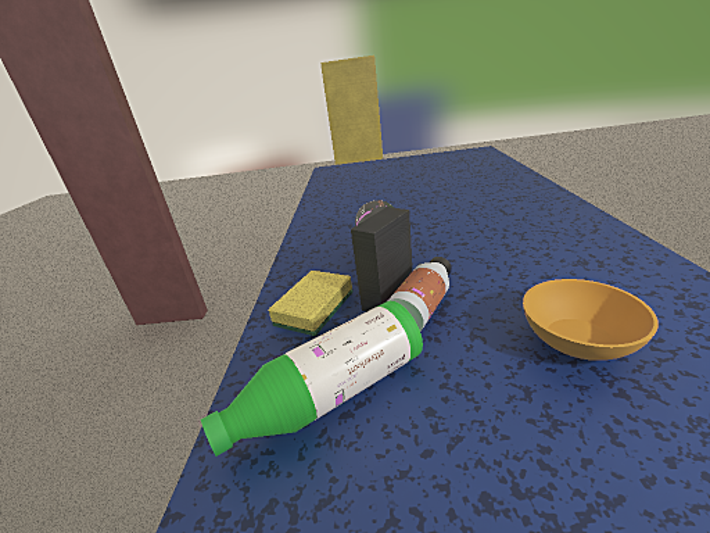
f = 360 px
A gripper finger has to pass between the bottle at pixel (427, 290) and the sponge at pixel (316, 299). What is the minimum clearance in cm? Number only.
7

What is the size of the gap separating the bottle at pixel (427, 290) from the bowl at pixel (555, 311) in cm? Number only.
9

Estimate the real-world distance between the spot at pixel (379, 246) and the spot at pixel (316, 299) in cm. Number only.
11

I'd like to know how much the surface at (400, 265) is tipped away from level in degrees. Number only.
90

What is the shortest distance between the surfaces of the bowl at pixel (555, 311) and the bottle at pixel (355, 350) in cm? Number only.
10

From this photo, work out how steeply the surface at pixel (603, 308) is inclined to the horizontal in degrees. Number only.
53

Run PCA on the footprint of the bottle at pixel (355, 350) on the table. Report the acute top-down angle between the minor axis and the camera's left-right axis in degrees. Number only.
60

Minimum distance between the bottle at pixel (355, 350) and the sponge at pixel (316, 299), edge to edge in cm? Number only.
6

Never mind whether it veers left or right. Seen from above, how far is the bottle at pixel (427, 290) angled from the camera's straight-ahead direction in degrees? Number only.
35

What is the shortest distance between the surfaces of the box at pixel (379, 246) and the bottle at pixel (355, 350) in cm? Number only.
4

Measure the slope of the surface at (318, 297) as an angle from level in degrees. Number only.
1

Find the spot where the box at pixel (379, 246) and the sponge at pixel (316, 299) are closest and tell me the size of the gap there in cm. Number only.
3

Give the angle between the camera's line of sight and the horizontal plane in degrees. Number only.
28

